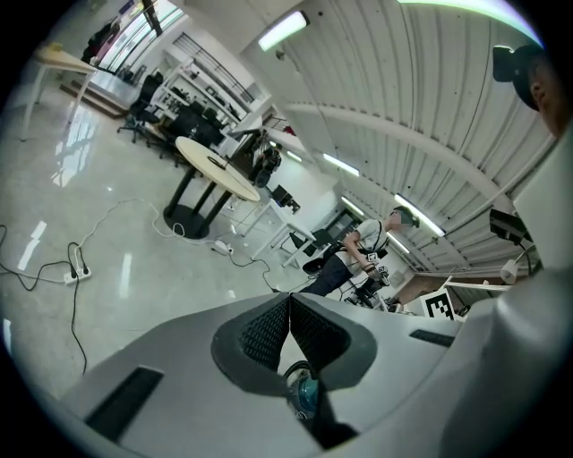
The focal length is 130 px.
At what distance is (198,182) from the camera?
2.17 m

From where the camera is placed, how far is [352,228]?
5967mm

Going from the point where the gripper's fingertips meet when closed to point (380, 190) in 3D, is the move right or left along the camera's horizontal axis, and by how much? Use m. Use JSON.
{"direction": "right", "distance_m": 2.475}

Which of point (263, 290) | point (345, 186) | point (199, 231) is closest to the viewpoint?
point (199, 231)

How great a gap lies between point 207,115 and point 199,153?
7.113 ft

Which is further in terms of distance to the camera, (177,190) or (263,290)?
(263,290)

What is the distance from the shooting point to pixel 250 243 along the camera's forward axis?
6.799ft

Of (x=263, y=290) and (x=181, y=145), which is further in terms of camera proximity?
(x=263, y=290)

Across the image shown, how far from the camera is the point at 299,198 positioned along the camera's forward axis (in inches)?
225.07

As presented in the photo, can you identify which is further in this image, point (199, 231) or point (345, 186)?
point (345, 186)

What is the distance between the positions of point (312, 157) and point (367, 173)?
2399 millimetres

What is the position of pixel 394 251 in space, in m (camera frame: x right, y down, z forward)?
(4.589, 1.023, 4.883)

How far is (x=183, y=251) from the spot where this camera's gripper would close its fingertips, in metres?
1.32

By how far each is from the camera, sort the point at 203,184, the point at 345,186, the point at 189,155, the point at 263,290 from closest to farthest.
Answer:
the point at 189,155
the point at 263,290
the point at 203,184
the point at 345,186

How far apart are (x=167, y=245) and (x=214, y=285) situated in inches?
21.04

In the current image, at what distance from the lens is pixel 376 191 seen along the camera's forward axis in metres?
3.35

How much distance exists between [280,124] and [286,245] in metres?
6.53

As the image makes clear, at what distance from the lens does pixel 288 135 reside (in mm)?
5564

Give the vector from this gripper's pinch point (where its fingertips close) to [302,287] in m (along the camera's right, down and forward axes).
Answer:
(0.240, 0.967, 2.079)

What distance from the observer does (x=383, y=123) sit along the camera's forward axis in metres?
1.44

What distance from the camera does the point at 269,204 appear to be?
194.1cm

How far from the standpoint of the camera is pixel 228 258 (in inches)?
56.71

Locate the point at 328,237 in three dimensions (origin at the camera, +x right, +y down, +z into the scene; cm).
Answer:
(83.6, 19.4, 271.6)

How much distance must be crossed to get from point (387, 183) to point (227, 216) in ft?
11.80

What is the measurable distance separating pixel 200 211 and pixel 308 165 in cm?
532.6

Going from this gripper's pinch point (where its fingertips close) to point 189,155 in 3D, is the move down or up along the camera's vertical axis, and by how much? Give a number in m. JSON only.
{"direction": "up", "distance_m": 0.553}

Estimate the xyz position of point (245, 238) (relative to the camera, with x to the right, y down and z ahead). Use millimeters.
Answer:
(-669, 165, 2099)
